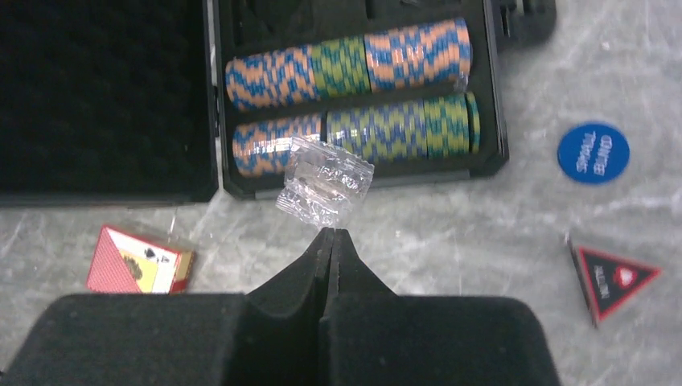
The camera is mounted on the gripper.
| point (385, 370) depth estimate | 1.1 inches |
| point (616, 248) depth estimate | 10.3 inches |
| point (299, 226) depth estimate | 12.3 inches |
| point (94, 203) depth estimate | 7.6 inches |
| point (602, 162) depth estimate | 10.4 inches |
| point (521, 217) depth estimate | 10.9 inches |
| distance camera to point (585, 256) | 10.2 inches |
